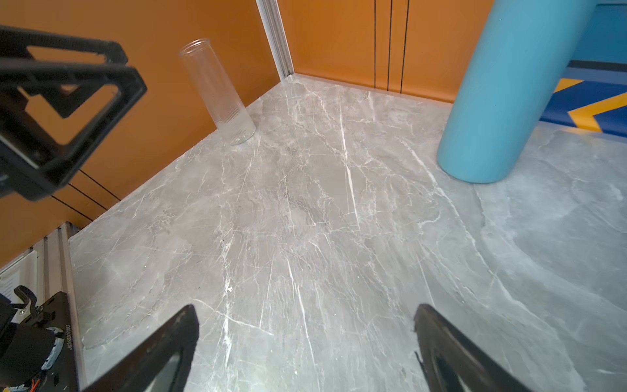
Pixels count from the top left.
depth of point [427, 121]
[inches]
17.2 in
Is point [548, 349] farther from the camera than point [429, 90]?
No
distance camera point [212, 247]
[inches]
14.7 in
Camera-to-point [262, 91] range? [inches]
30.0 in
